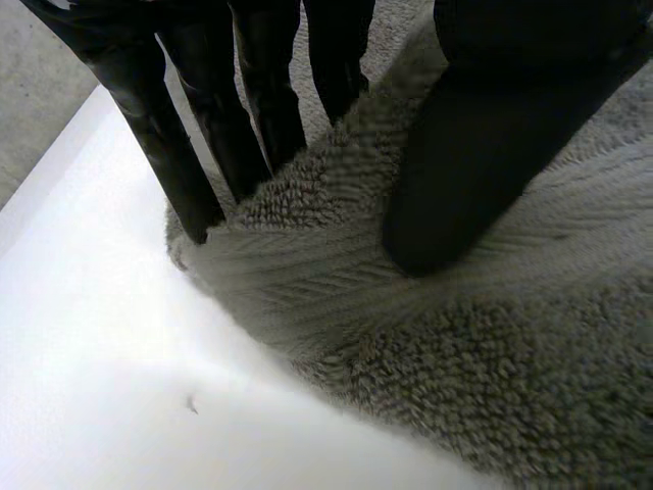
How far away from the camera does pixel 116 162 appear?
0.43 metres

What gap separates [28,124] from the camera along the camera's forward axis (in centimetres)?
53.7

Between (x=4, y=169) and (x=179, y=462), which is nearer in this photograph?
(x=179, y=462)

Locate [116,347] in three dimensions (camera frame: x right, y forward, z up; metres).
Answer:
(-0.143, 0.269, -0.067)

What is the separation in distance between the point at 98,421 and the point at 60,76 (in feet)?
1.76

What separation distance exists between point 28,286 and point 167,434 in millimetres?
224

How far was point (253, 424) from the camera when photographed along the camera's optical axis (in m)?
0.21

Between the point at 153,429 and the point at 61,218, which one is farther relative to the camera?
the point at 61,218

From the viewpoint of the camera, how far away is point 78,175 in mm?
450

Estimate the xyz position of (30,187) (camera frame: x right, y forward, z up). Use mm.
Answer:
(-368, 491, 76)

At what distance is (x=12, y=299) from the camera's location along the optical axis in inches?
13.47

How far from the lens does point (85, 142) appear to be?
1.630 ft

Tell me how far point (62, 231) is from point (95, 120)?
0.22 metres

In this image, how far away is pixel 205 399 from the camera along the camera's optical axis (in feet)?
0.73

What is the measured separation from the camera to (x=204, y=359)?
24.0cm

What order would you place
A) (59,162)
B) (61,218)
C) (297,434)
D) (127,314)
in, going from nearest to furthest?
(297,434)
(127,314)
(61,218)
(59,162)

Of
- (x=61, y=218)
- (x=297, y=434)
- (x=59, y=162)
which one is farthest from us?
(x=59, y=162)

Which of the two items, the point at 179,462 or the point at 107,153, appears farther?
the point at 107,153

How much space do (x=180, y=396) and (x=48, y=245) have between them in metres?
0.24

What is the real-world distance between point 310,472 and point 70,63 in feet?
2.13

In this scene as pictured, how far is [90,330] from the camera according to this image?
0.942ft

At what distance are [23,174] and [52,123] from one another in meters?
0.08

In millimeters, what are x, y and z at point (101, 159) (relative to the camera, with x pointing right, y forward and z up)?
(-256, 450, 100)
